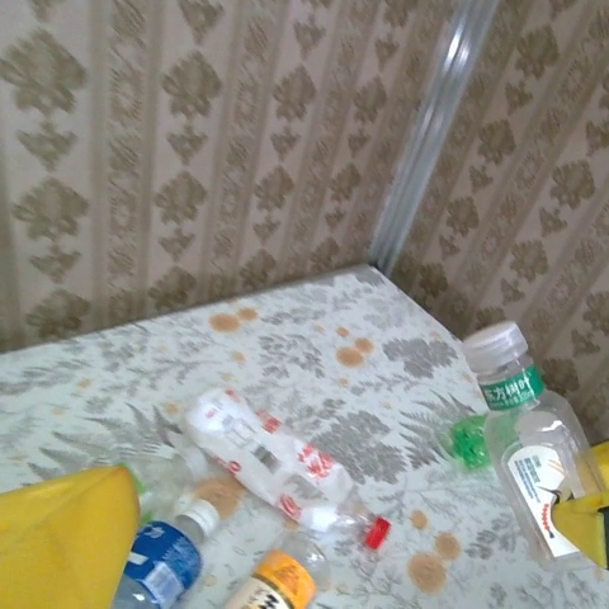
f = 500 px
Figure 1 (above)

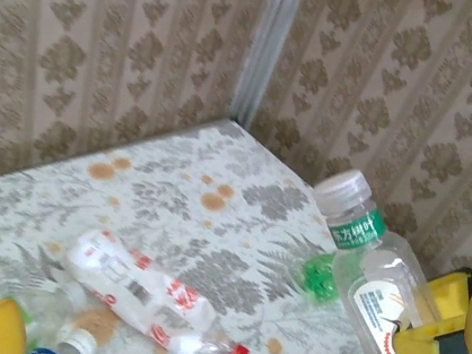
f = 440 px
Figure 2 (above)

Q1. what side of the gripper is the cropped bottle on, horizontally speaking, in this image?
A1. right

